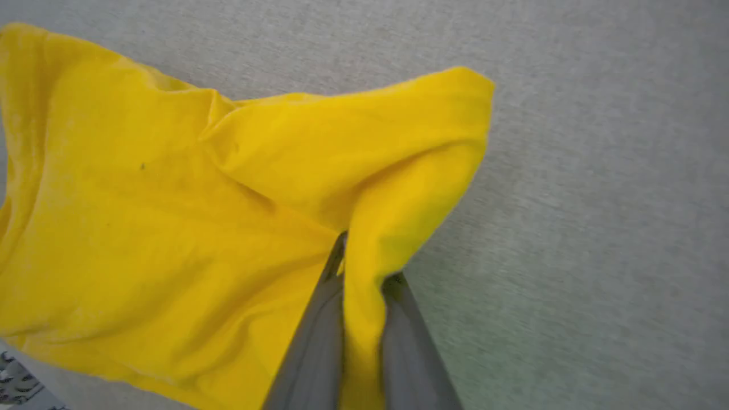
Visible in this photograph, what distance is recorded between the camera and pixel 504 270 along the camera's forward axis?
0.371ft

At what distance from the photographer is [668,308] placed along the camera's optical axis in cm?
10.1

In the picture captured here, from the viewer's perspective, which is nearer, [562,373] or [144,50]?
[562,373]

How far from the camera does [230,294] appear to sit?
104 millimetres

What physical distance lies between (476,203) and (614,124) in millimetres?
71

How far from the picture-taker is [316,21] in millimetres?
152

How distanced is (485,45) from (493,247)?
0.10 m

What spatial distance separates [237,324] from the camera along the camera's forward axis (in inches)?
4.13

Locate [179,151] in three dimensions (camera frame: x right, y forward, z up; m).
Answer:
(-0.071, 0.109, 0.020)

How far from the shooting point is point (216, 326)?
0.10 metres

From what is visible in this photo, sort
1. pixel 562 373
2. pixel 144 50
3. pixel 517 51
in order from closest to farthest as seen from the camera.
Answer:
1. pixel 562 373
2. pixel 517 51
3. pixel 144 50

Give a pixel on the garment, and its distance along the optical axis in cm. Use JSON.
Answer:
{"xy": [228, 216], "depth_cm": 11.0}

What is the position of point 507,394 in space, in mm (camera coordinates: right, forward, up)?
(56, 106, -74)

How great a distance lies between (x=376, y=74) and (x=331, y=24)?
4.3 cm

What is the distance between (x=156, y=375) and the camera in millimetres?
107

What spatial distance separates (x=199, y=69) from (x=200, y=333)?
0.14m

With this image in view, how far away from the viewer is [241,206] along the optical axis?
11.0 centimetres

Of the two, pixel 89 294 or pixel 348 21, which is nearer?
pixel 89 294
